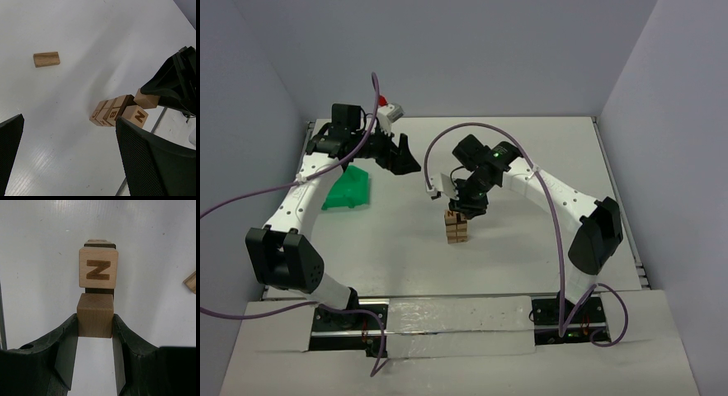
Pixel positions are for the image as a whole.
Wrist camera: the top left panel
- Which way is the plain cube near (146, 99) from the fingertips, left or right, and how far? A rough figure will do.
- Roughly 0.13 metres right.
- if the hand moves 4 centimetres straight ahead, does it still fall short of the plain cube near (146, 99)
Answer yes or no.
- yes
